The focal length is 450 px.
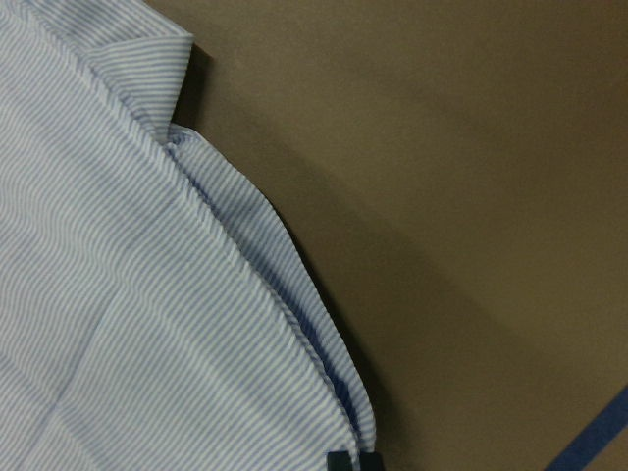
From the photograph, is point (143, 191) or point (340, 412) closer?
point (340, 412)

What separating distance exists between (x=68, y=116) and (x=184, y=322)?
0.333 ft

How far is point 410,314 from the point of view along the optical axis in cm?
18.2

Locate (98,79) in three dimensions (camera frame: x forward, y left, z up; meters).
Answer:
(0.190, 0.091, 0.064)

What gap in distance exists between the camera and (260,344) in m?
0.169

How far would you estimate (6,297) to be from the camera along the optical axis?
0.211 m

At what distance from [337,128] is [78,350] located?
0.488 ft

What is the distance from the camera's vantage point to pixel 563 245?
16.9 centimetres

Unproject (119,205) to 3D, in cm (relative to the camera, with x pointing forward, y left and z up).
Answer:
(18.4, 7.9, 1.2)

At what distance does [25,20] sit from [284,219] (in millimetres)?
146

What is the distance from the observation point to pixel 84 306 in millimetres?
197

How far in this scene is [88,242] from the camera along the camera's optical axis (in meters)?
0.189

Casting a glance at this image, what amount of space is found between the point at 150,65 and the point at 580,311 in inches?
7.68

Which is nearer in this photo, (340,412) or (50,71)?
(340,412)

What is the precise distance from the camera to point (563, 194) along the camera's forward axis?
0.168 meters

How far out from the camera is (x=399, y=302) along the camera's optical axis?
18.3 cm

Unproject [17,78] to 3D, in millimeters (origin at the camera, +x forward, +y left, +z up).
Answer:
(201, 132, 69)

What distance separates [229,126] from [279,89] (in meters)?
0.026

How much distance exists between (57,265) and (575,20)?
230mm

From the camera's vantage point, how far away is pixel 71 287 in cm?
19.9
